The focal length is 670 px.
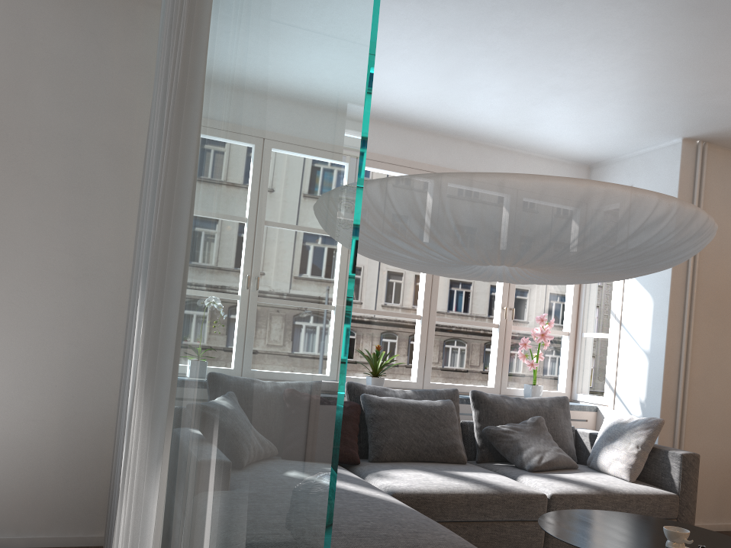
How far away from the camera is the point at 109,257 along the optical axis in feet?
11.1

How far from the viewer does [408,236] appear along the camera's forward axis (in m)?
2.24

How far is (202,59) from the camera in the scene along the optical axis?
1.87m

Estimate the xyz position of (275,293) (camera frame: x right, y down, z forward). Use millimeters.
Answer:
(-149, 33, 1122)

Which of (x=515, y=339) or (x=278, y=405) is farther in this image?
(x=515, y=339)

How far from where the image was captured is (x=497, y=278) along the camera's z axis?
2838 millimetres

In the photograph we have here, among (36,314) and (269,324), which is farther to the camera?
(36,314)

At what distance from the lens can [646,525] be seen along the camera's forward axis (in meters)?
2.79

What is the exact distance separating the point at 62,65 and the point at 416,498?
2.76 m

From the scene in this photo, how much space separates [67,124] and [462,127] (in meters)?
2.79

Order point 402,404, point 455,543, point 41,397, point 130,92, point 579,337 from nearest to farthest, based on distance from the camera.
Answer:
point 455,543 < point 41,397 < point 130,92 < point 402,404 < point 579,337

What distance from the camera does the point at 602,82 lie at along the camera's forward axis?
4079 mm

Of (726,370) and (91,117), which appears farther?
(726,370)

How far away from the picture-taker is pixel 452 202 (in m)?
2.02

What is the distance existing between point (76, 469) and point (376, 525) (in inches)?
65.1

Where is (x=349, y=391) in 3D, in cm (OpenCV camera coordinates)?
(-10, 75, 423)

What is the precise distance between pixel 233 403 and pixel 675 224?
1.47 m

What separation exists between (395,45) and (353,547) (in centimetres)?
272

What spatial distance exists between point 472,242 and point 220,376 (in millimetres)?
994

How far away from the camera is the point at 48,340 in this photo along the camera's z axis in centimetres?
326

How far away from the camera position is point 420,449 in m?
4.04

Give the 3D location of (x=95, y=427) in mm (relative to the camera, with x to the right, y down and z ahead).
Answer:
(-1349, 767, 3312)

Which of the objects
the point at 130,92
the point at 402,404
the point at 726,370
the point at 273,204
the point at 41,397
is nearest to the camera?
the point at 273,204
